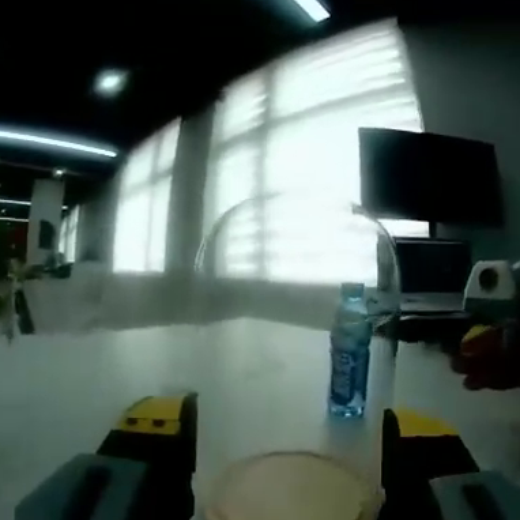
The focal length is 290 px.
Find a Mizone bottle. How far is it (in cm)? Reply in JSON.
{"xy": [350, 355], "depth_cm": 41.0}
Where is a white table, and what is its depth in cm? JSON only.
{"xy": [57, 396], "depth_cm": 34.1}
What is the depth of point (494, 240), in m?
1.08
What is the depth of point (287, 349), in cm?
84.9
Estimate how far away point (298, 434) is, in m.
0.36
